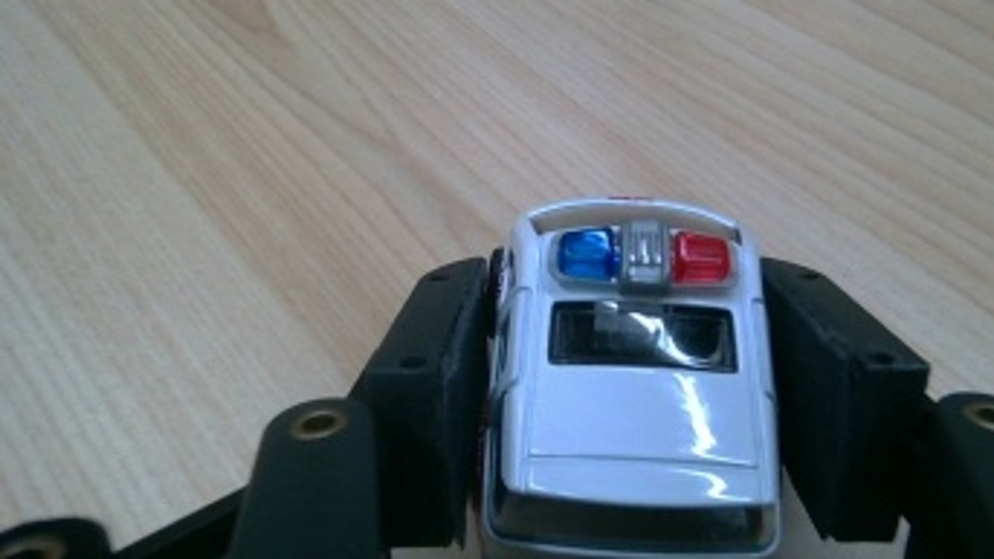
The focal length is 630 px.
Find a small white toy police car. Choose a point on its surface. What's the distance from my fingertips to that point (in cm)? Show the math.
Where the fingertips would meet: at (616, 300), depth ≈ 11.2 cm
Small white toy police car: at (630, 508), depth ≈ 6.6 cm
Ahead = object depth − fingertip depth = 6.6 − 11.2 = -4.6 cm
Right of the fingertips ≈ -0.2 cm
Down from the fingertips ≈ 1.9 cm
Distance = √(ahead² + right² + down²) = √((-4.6)² + (-0.2)² + 1.9²) = 5.0 cm
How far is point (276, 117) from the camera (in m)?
0.144
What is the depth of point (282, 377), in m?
0.112
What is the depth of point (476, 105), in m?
0.146
